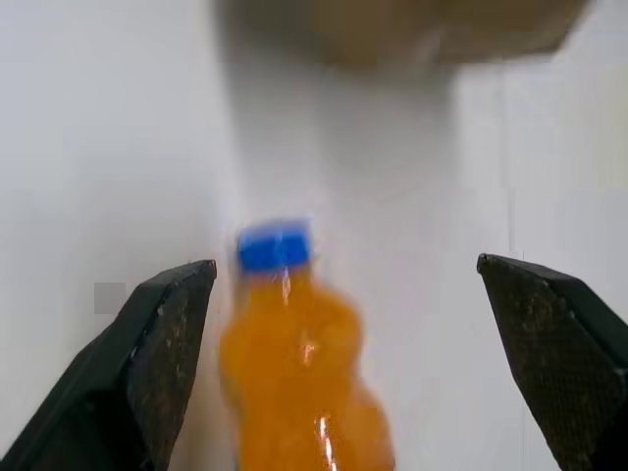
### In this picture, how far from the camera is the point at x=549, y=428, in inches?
2.8 in.

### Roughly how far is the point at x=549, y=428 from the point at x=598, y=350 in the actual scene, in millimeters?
22 mm.

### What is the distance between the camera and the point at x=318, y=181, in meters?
0.204 m.

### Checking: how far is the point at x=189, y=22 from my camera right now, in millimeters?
167 mm.

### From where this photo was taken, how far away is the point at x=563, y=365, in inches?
2.7 in.

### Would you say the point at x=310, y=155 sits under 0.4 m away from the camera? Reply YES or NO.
YES.

